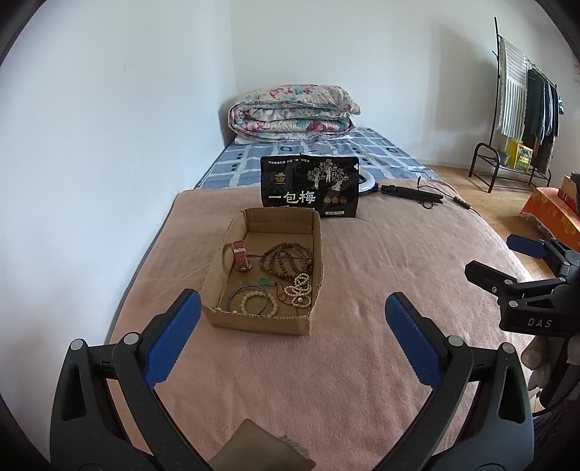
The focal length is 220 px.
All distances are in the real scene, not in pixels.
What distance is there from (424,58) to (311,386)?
2.176 m

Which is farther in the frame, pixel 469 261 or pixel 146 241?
pixel 146 241

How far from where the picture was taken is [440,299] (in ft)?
1.078

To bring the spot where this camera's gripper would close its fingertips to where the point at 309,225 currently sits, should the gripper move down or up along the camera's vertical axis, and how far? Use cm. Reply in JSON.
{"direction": "up", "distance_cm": 4.0}

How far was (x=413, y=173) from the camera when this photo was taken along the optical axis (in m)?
0.812

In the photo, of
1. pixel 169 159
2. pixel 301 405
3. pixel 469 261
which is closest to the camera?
pixel 301 405

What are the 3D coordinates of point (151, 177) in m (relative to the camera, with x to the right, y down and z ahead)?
(-0.370, -0.135, 0.502)

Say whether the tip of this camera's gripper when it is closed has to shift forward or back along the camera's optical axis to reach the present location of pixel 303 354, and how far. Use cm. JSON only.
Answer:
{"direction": "forward", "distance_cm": 15.3}

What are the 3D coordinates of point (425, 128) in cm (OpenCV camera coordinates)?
(119.6, -89.3, 158.5)

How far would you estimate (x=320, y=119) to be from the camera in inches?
45.61

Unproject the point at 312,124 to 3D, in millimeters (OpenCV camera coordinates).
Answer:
(124, -585, 1167)

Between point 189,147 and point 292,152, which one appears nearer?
point 189,147

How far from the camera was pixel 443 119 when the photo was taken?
151.0 cm

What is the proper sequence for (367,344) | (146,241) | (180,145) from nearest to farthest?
(367,344) < (146,241) < (180,145)

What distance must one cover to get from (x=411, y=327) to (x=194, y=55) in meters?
1.049

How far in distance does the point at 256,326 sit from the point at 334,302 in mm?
138

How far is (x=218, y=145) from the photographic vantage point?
1097mm

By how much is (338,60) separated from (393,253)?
156.3 centimetres

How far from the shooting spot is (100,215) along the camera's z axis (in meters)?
0.317

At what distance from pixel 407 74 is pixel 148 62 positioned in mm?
1812

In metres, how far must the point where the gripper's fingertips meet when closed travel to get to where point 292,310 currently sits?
0.227

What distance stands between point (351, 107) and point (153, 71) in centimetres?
100.2

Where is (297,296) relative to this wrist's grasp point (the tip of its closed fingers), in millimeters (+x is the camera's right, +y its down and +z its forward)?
(12, 77, 224)

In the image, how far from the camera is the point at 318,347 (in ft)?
0.956

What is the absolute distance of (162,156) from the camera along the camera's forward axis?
55.5cm

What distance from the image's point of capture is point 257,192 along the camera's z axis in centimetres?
66.7
